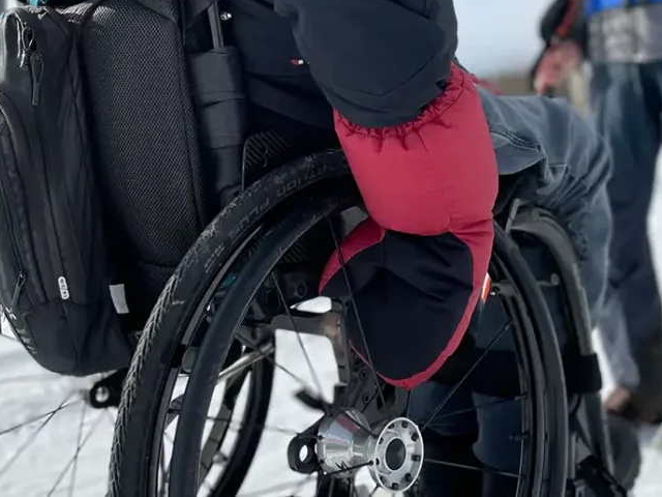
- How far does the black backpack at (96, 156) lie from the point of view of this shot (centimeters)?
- 155.0cm
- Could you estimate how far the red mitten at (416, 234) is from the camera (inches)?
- 60.4in
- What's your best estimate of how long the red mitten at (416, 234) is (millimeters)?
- 339mm
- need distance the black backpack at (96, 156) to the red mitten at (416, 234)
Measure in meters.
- 0.349m
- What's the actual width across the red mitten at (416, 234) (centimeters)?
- 14.1cm
